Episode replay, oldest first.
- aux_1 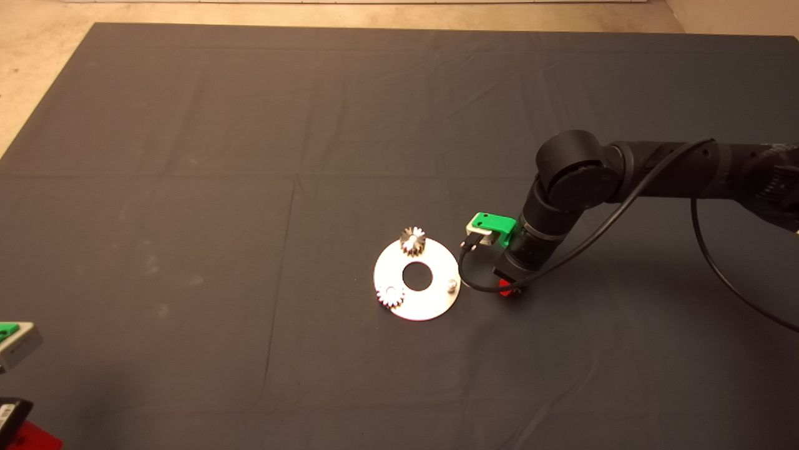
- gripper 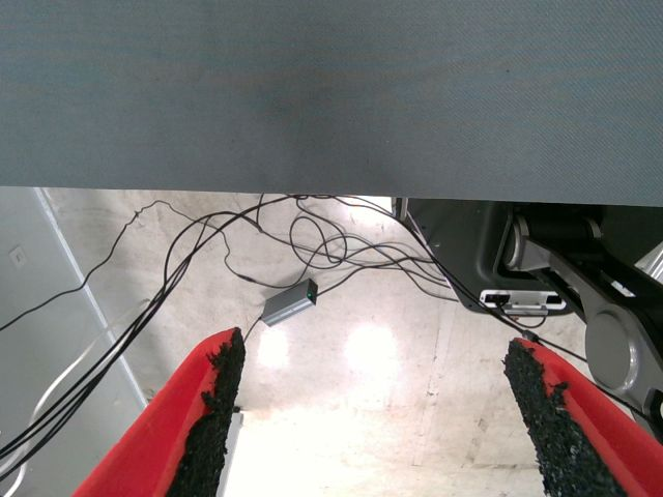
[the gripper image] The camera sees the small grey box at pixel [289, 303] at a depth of 4.5 ft.
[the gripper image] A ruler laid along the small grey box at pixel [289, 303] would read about 0.8 ft.
